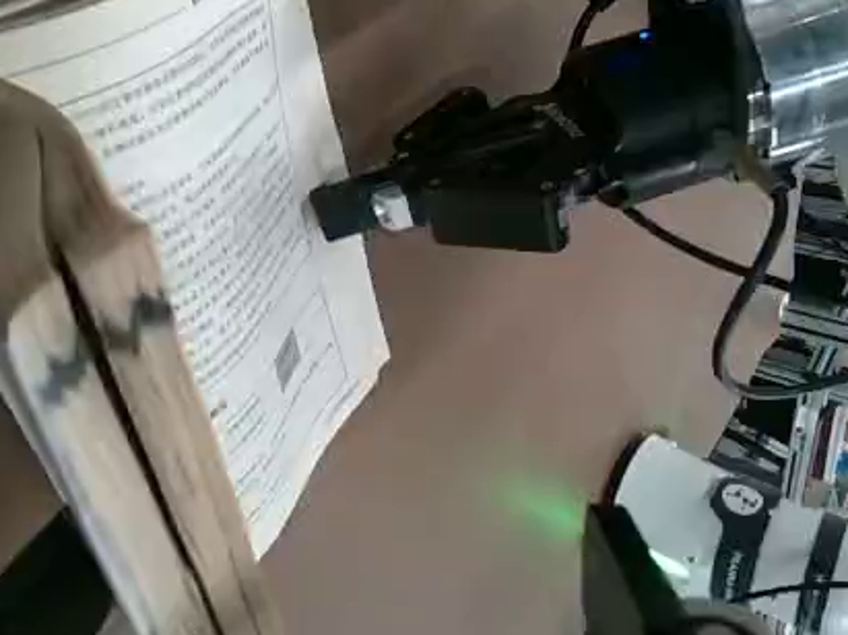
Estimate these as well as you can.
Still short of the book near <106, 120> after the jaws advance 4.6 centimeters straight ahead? yes
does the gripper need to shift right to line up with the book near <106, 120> no
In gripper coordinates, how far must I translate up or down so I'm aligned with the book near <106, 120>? up 7.9 centimeters
